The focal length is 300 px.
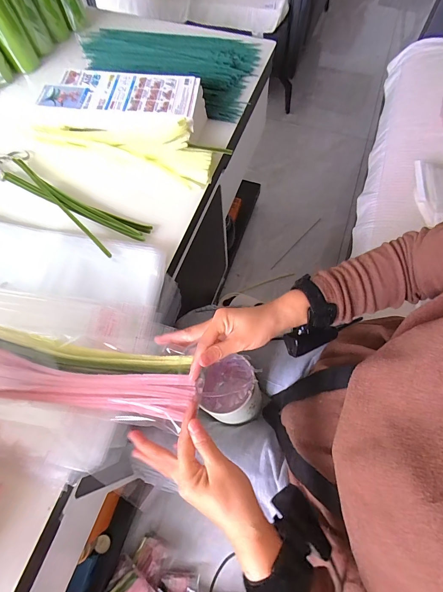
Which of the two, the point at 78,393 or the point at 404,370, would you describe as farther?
the point at 78,393

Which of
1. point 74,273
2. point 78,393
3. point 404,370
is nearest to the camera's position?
point 404,370

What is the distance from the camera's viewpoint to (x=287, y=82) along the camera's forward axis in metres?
1.387

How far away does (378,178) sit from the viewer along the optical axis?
0.811m

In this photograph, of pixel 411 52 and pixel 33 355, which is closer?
pixel 33 355

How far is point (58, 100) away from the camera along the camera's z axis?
58.3 centimetres

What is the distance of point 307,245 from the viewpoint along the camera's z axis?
1.132 metres

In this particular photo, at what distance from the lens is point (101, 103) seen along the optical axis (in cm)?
57.6

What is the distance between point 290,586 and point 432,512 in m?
0.150

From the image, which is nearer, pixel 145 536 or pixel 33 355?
pixel 33 355

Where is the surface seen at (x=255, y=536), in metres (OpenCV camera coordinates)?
(0.031, 0.217, 0.269)

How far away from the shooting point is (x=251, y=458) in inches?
18.75

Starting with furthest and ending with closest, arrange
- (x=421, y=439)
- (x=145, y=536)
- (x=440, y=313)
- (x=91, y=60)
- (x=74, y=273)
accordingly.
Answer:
1. (x=145, y=536)
2. (x=91, y=60)
3. (x=74, y=273)
4. (x=440, y=313)
5. (x=421, y=439)

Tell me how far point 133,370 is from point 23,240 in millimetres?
317

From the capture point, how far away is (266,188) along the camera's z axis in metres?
1.289

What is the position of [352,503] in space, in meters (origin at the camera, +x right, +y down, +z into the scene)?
(0.117, 0.184, 0.260)

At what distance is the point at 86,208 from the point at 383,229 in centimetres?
66.2

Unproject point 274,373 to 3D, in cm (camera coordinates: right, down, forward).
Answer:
(9.6, 14.1, 54.5)

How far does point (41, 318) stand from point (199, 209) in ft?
1.029

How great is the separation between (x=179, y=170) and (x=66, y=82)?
0.969ft

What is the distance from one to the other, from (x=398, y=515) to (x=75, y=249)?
0.512 meters

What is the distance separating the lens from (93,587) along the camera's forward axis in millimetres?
692

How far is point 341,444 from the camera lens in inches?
11.09
